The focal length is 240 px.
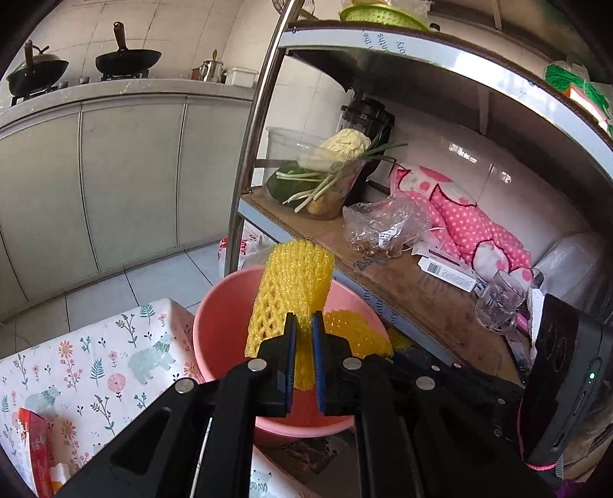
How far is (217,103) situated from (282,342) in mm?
944

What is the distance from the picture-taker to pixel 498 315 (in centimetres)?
30.3

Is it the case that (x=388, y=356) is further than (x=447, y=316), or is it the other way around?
(x=447, y=316)

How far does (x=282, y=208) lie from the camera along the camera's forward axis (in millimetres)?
469

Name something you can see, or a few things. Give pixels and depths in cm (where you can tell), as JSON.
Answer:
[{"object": "table", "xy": [96, 364]}, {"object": "pink bin", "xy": [215, 326], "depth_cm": 24.8}, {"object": "upright yellow foam net", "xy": [291, 291]}]

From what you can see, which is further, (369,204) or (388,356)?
(369,204)

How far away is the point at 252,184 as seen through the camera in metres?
0.53

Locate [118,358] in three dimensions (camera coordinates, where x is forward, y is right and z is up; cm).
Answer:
(17.4, -19.7, -10.3)

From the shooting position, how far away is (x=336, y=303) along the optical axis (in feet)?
1.09

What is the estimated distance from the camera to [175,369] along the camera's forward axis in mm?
191

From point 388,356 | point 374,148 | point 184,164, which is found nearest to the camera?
point 388,356

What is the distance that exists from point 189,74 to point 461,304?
1.53m

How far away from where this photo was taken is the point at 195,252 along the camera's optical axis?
106.9cm

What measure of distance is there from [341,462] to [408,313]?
0.972 feet

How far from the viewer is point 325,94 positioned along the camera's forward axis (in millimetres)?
703

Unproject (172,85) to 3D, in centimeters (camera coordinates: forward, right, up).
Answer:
(53.2, -44.5, 58.8)

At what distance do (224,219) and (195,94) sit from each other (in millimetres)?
619

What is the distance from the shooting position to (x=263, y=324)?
0.433ft
